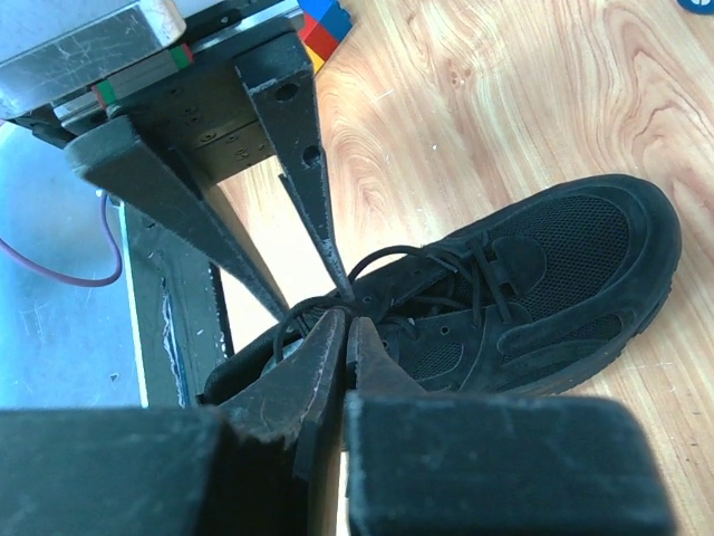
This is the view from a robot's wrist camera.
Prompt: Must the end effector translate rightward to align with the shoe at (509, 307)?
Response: Yep.

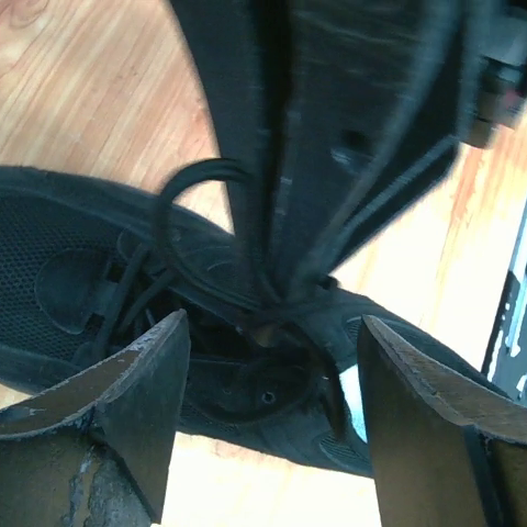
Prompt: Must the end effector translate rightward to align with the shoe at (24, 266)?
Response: Nope.

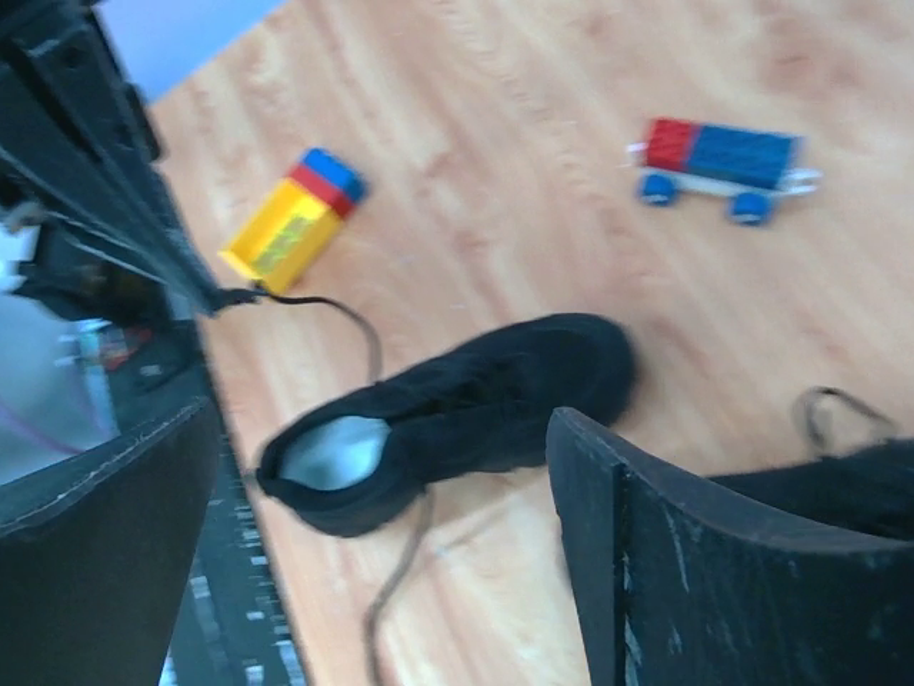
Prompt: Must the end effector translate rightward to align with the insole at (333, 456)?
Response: Nope.

